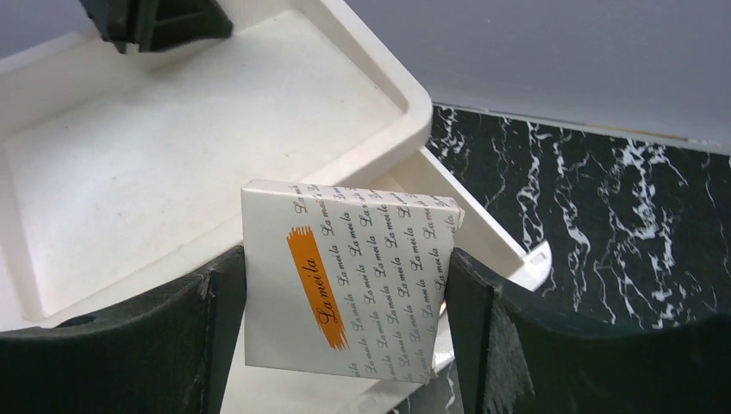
Prompt: Need to know the nearer one: the point at x=506, y=309 or the point at x=368, y=141.
Response: The point at x=506, y=309

Prompt: Quick one: depth of the white drawer box at pixel x=172, y=147, in mm? Roughly is fine.
Response: ~249 mm

Prompt: What's the camera's distance to the point at x=641, y=267, in mm? Roughly is fine.
Response: ~431 mm

Prompt: farther from camera: the point at x=324, y=175 than the point at x=545, y=200? Yes or no?
Response: No

